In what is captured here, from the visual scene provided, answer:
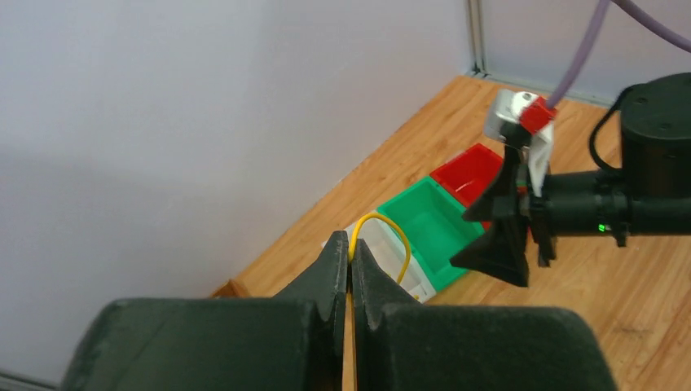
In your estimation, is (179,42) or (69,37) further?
(179,42)

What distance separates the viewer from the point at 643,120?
0.707 ft

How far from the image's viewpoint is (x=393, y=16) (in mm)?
759

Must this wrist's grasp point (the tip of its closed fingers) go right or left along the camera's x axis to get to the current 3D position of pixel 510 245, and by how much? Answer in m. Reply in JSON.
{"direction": "right", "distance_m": 0.136}

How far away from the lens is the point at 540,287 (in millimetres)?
548

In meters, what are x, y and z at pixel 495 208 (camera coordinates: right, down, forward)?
(0.117, 0.007, 0.286)

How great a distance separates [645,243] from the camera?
53.5cm

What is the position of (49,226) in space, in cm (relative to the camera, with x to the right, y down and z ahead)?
(-45.1, 4.0, 51.9)

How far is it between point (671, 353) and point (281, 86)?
71.1 cm

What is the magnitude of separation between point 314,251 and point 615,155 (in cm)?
61.2

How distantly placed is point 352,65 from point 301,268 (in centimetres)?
44.0

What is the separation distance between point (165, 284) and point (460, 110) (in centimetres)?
77.0

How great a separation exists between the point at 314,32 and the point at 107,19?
330 mm

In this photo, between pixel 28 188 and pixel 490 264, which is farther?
pixel 28 188

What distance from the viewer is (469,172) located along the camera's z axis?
69.9cm

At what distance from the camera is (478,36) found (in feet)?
3.026

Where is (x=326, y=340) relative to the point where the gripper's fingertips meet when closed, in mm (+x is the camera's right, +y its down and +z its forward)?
(-3, 1, -101)

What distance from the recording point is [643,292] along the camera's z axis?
19.50 inches

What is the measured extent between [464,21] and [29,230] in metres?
0.995

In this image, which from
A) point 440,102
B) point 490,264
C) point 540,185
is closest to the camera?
point 540,185

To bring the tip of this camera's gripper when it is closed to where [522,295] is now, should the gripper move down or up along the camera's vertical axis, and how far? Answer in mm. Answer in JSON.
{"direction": "down", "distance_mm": 132}

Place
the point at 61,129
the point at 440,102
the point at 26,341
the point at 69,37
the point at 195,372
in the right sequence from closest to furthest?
the point at 195,372
the point at 69,37
the point at 61,129
the point at 26,341
the point at 440,102

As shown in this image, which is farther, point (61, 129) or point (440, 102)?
point (440, 102)

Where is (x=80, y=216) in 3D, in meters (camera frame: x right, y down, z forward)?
(-0.421, 0.027, 0.539)

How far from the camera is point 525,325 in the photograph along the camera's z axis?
3.3 centimetres

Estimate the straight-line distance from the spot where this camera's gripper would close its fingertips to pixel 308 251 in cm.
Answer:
61.8

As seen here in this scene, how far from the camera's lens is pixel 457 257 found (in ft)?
1.195
